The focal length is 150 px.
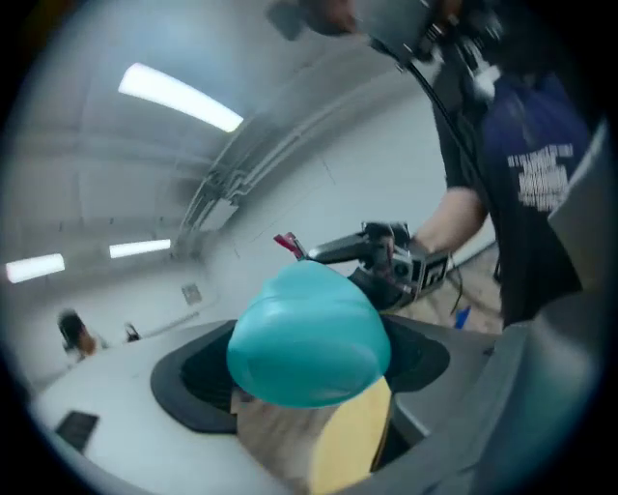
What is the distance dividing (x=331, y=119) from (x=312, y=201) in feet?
4.905

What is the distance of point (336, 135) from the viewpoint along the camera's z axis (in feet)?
7.851

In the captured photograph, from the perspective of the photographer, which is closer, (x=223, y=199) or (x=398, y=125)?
(x=398, y=125)

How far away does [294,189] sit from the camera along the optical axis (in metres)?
2.862

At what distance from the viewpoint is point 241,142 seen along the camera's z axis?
98.24 inches

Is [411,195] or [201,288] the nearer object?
[411,195]

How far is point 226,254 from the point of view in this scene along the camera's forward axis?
12.966ft

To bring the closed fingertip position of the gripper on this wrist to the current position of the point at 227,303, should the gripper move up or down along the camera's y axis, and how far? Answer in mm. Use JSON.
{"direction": "down", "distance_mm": 1933}

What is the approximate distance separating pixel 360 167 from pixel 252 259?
3190 millimetres

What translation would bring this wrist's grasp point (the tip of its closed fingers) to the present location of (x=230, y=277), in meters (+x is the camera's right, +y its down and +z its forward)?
(-2.475, 0.968, 3.921)

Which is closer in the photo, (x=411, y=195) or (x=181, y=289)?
(x=411, y=195)

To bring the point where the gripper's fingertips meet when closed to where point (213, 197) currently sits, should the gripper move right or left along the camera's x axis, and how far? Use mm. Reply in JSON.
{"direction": "left", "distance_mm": 2079}

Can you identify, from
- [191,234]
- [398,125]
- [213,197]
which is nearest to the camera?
[398,125]

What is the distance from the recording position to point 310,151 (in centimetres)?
262.2

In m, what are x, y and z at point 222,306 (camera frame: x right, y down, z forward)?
(-3.156, 2.225, 4.465)

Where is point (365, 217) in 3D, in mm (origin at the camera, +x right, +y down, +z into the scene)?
(940, -477, 2419)

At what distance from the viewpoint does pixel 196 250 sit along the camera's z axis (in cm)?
446.6

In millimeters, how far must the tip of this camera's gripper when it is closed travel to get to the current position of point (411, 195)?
2706

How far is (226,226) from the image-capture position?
3799mm

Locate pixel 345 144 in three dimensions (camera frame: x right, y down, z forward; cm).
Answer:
(62.8, -186.3, 236.3)

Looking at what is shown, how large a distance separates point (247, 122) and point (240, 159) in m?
1.075

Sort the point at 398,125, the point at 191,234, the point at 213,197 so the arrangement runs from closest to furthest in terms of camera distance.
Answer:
the point at 398,125 → the point at 213,197 → the point at 191,234

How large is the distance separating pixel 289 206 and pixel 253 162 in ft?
4.495

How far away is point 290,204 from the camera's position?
294.0cm

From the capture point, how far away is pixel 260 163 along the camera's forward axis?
2335 millimetres

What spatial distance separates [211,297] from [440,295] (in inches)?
239.48

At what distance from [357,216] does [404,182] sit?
3.247 feet
